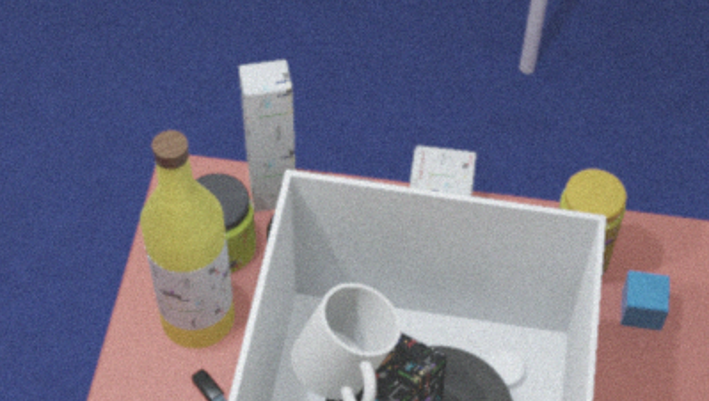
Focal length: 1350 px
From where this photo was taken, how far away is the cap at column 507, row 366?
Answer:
1.39 m or so.
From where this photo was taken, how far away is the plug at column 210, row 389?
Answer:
1.38 m or so.
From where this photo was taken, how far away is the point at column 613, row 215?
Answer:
1.36 m or so.
